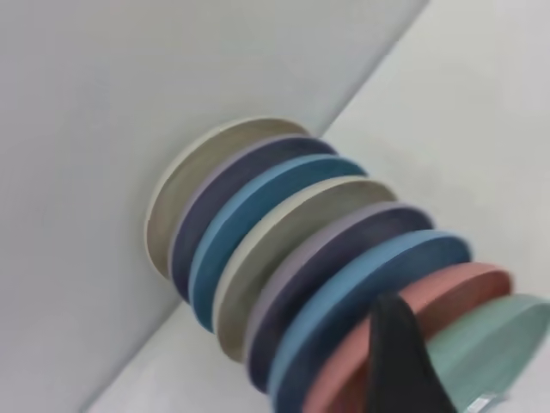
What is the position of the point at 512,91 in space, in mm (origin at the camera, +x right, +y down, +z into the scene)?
(258, -135, 592)

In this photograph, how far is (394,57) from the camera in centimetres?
66.8

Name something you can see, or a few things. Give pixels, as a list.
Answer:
- green plate (490, 343)
- salmon-pink plate (430, 301)

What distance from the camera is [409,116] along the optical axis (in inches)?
24.50

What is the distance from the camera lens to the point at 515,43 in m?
0.617

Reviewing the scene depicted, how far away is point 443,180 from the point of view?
0.575 meters

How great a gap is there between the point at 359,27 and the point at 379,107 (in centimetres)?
10.2

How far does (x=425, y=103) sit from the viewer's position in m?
0.623

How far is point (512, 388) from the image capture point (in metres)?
0.478

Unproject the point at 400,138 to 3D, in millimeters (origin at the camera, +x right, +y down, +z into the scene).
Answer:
(139, -86, 614)

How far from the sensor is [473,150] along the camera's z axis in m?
0.578

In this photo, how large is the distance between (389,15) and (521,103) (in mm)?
177

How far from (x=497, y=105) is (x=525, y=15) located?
5.13 inches

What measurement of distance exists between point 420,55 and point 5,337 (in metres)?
0.544

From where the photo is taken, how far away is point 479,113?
0.594 meters

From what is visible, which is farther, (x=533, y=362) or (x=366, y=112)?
(x=366, y=112)
